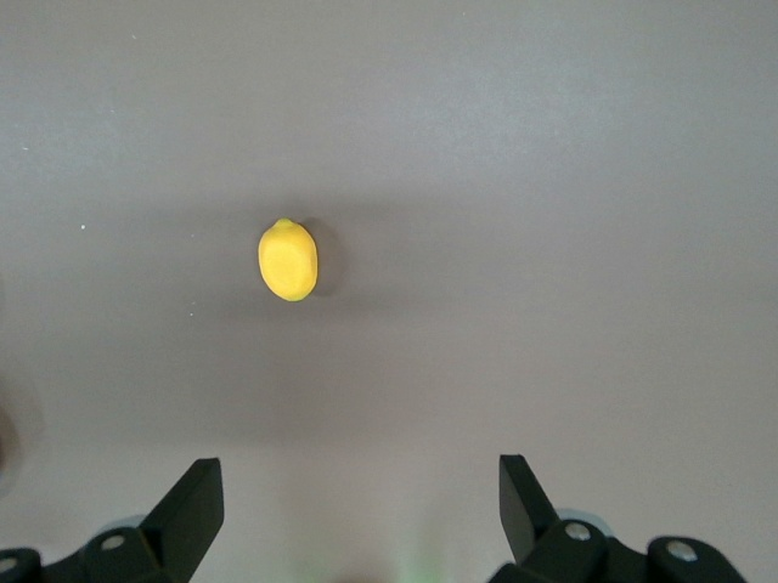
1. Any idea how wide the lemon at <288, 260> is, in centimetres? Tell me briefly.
To fit around the lemon at <288, 260>, the fingers should spread 6 centimetres.
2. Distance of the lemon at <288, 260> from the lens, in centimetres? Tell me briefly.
The lemon at <288, 260> sits 50 centimetres from the camera.
